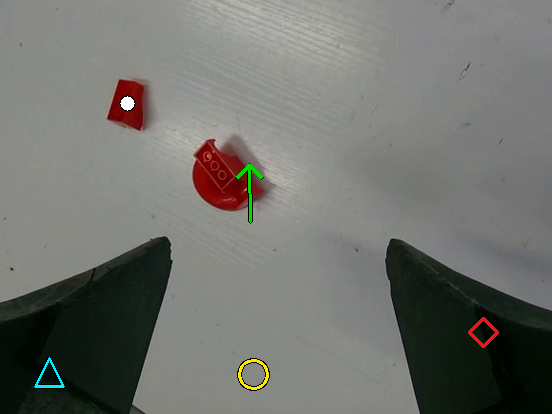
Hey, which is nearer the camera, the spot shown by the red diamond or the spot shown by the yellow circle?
the spot shown by the red diamond
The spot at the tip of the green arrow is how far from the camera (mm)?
261 mm
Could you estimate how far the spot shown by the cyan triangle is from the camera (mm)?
78 mm
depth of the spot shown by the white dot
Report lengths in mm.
270 mm
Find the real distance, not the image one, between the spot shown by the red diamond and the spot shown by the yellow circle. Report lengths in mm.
261 mm
